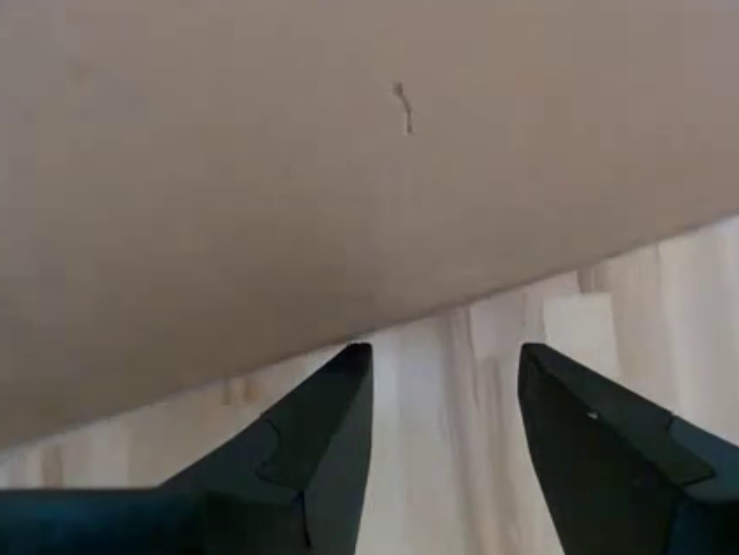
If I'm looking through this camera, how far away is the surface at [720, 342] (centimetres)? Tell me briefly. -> 33.8 cm from the camera.
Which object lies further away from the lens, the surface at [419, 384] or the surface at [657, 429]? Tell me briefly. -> The surface at [419, 384] is the farther one.
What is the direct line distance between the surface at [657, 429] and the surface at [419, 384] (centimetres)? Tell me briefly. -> About 24.0 cm.
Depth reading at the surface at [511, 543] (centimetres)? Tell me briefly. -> The camera is 29.6 cm from the surface at [511, 543].
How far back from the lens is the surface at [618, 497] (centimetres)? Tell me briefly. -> Looks like 6.9 cm.
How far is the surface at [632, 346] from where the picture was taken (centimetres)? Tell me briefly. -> Approximately 32.9 cm.
